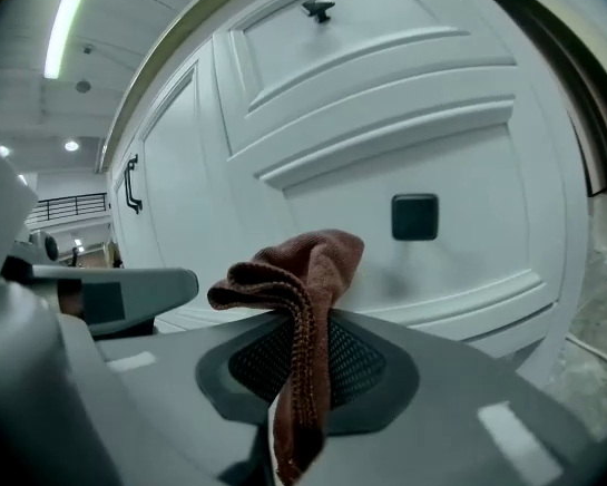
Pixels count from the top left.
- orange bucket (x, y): Not in frame.
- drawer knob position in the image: [415, 217]
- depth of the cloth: 10 centimetres.
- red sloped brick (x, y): Not in this picture.
